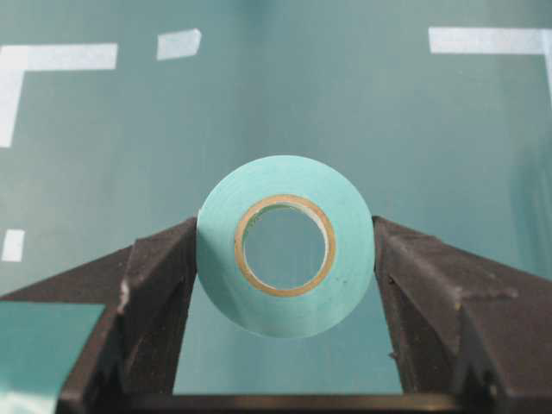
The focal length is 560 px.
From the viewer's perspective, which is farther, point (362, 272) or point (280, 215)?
point (280, 215)

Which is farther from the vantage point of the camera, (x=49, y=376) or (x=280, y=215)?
(x=280, y=215)

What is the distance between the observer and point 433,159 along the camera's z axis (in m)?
0.319

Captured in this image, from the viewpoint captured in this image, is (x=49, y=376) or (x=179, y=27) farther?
(x=179, y=27)

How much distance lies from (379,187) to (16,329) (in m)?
0.255

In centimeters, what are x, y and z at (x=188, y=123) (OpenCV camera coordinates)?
(-5.0, -5.4, 33.0)

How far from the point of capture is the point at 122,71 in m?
0.343

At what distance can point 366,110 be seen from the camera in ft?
1.080

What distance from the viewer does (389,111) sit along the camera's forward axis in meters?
0.328

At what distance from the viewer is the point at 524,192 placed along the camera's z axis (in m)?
0.311

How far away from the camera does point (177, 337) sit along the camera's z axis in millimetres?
130

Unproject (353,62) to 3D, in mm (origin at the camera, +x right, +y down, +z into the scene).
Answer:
(49, -92, 339)

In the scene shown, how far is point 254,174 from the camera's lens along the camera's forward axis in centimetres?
16.4

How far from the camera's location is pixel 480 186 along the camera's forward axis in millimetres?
313

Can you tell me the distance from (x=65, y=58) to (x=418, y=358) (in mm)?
305

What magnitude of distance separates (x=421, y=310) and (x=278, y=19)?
277mm

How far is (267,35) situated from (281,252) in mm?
138
